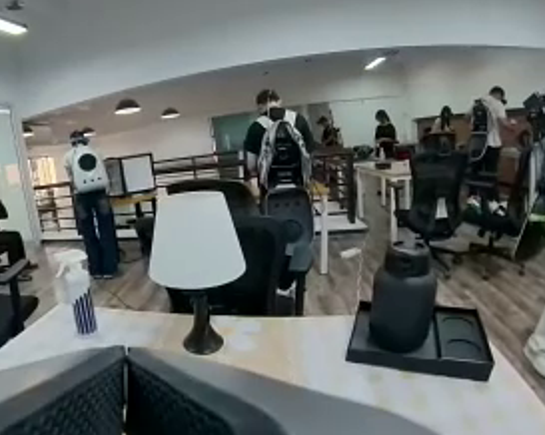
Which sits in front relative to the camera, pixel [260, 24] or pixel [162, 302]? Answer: Pixel [162, 302]
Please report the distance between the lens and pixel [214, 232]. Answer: About 61 cm
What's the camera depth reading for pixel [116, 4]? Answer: About 301 cm
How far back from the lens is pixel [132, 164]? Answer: About 308 cm
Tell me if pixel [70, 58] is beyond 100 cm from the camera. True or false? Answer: True
